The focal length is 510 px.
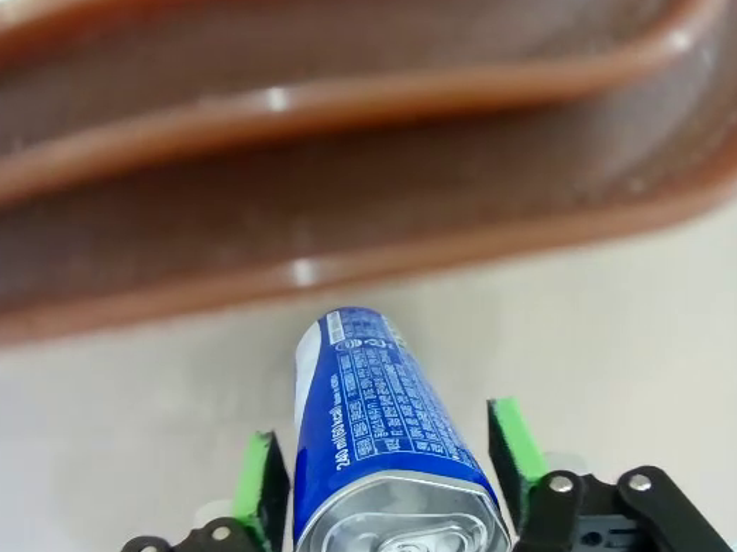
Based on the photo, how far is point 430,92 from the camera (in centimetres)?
20.8

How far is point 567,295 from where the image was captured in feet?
0.79

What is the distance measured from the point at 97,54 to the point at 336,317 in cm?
15.8

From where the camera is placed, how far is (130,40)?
19.0cm

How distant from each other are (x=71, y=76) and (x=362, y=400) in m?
0.19

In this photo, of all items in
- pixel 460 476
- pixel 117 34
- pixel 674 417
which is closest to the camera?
pixel 460 476

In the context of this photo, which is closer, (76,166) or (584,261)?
(76,166)

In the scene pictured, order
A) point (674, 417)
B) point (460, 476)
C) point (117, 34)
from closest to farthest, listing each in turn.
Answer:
point (460, 476) < point (117, 34) < point (674, 417)

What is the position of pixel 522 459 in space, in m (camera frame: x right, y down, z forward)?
(0.036, 0.043, 0.111)

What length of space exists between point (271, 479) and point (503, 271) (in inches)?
6.06

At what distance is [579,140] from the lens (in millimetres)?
226

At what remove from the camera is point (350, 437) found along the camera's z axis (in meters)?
0.12

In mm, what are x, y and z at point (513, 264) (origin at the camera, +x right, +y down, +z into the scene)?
(69, -6, 234)

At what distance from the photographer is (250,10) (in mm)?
194

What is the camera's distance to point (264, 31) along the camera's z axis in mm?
196

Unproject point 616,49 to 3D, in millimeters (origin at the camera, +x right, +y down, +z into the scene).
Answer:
(122, -113, 215)

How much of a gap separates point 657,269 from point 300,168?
18.9 centimetres

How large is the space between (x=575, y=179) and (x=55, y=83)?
249mm

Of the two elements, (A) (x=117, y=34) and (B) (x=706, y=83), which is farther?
(B) (x=706, y=83)

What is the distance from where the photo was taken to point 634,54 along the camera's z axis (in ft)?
0.71

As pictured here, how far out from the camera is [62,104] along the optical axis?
0.19 m

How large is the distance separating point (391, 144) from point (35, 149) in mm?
164

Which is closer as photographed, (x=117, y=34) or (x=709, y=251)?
(x=117, y=34)
